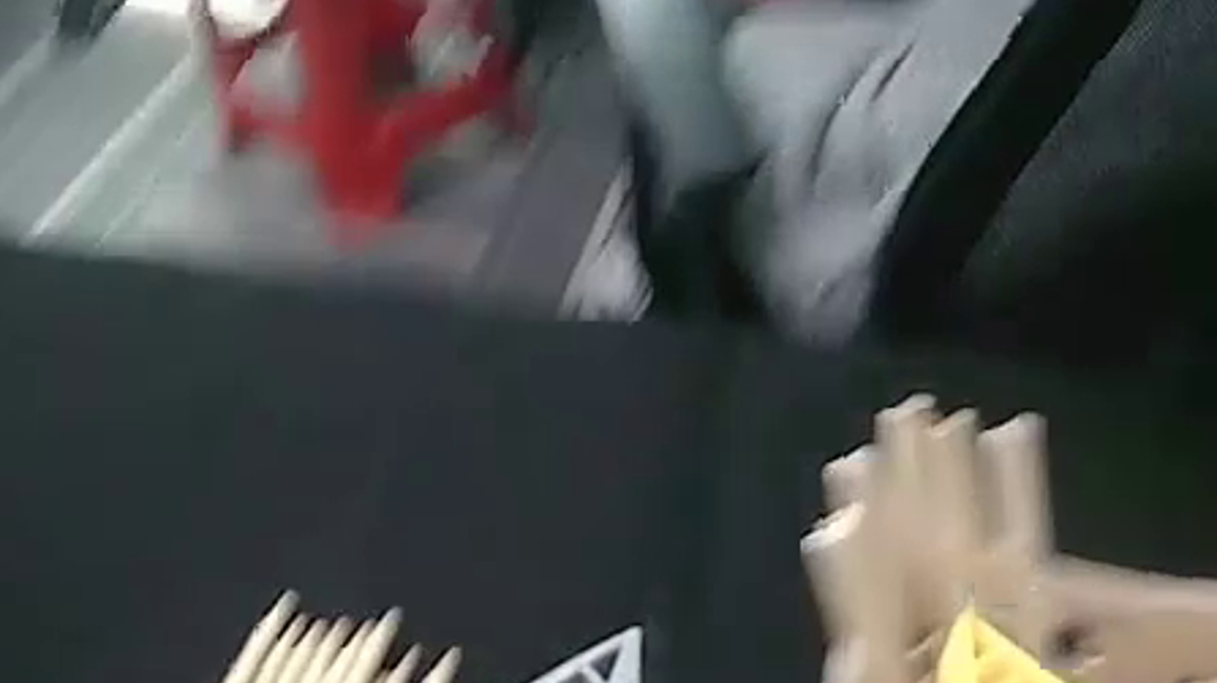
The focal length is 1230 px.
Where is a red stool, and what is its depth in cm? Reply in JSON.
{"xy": [349, 23], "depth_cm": 143.6}
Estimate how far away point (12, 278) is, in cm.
49.1
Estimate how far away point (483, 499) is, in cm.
42.5
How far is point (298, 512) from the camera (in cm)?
42.0
